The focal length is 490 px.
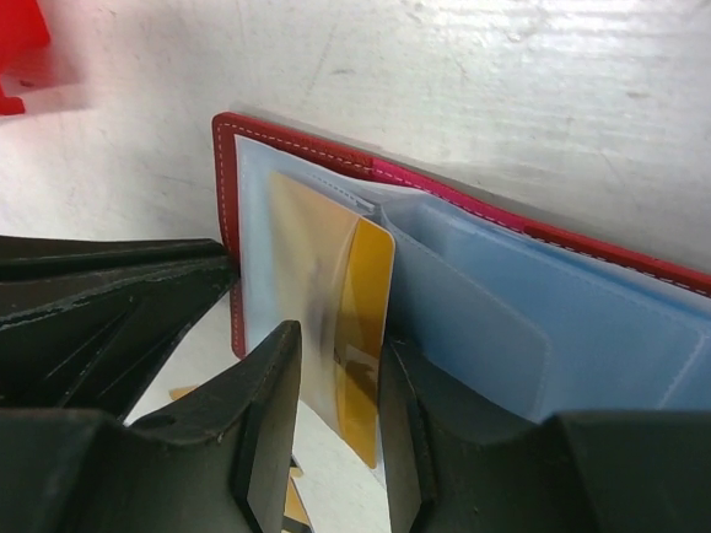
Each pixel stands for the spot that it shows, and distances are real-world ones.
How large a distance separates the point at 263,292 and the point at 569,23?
0.420 feet

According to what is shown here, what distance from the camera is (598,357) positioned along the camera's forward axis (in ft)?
0.356

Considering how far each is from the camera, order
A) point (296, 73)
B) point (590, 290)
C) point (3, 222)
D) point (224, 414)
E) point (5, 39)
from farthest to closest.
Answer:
point (3, 222), point (5, 39), point (296, 73), point (590, 290), point (224, 414)

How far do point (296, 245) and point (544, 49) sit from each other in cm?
9.1

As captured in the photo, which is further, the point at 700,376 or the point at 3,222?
the point at 3,222

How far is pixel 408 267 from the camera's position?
13.1 centimetres

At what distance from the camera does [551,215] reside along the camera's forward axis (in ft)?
0.357

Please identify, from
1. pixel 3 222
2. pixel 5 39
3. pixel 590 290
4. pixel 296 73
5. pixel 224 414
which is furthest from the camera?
pixel 3 222

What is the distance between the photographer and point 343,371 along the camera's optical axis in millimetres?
154

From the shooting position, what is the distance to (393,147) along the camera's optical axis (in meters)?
0.125

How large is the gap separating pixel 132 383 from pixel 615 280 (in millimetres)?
153

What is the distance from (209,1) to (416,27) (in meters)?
0.069

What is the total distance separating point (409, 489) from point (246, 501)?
28mm

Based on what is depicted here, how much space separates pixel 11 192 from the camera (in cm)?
28.9

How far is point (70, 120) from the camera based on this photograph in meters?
0.214

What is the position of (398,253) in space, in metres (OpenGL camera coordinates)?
(0.012, 0.003, -0.131)

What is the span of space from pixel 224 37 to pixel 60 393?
122 millimetres

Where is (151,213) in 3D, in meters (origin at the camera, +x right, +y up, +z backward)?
(-0.087, 0.023, -0.206)

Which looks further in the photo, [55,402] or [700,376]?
[55,402]

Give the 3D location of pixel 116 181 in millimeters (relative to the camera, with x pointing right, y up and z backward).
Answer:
(-107, 38, -213)

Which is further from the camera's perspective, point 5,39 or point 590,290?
point 5,39

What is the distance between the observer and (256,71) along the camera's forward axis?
0.141 meters

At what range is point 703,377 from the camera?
0.096m
